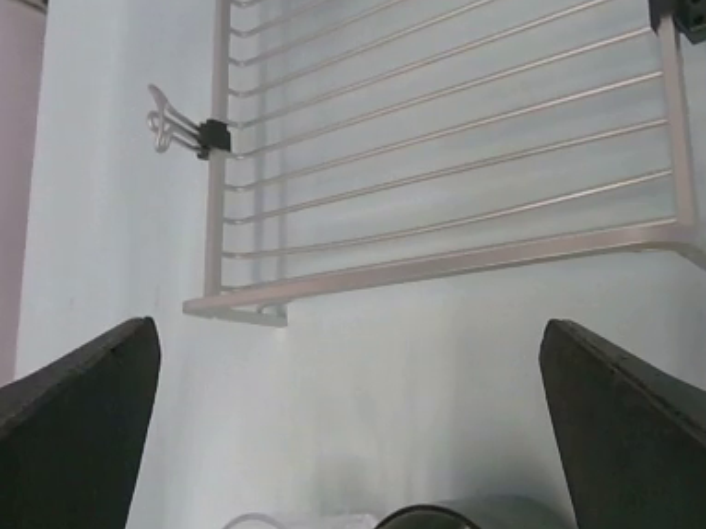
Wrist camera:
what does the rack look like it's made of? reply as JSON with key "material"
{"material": "metal"}

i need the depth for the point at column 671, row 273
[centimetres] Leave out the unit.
35.4

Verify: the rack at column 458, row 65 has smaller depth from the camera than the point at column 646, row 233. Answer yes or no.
No.

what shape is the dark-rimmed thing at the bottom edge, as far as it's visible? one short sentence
Its visible rim is rounded, like part of a circle.

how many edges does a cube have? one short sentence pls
A cube has 12 edges.

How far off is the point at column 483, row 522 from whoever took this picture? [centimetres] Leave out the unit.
31.3

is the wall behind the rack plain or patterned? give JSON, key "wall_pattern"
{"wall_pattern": "plain"}

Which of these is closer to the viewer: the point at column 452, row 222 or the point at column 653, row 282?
point at column 653, row 282

